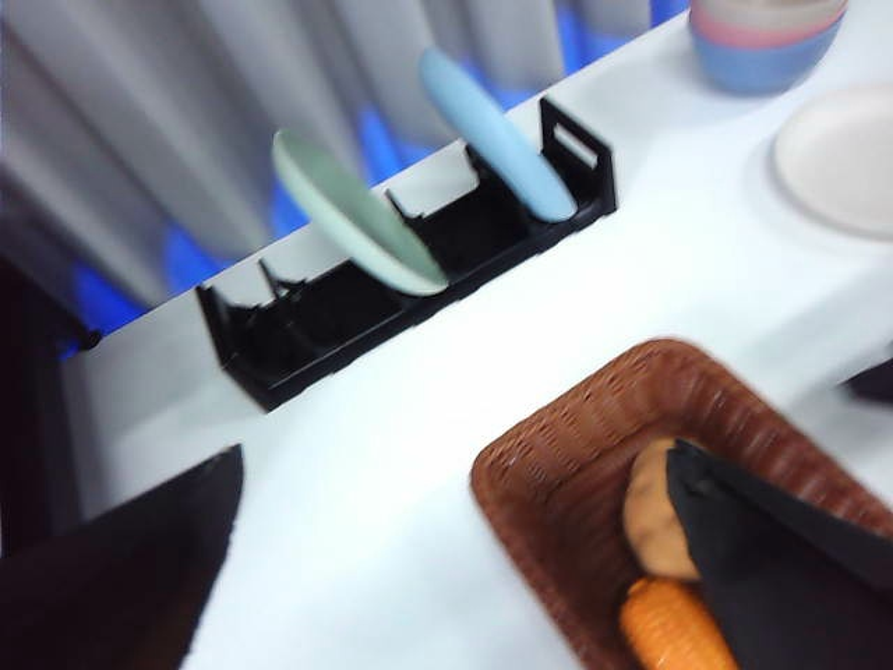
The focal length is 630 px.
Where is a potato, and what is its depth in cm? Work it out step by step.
Position in the image: (653, 510)
Endpoints: (641, 450), (665, 576)
Apparent size = √((665 - 641)² + (576 - 450)²) = 128 px
Physical size ≈ 8.4 cm
Distance from the camera = focal length · physical size / apparent size = 630 · 8.4 / 128 = 41.3 cm
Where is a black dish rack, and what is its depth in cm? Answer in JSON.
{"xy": [403, 300], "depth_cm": 60.6}
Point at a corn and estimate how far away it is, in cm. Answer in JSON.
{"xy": [677, 627], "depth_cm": 36.1}
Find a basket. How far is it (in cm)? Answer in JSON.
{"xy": [544, 473], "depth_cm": 47.6}
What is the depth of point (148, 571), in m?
0.096
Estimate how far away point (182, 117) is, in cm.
61.8
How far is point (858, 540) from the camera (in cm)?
8.9
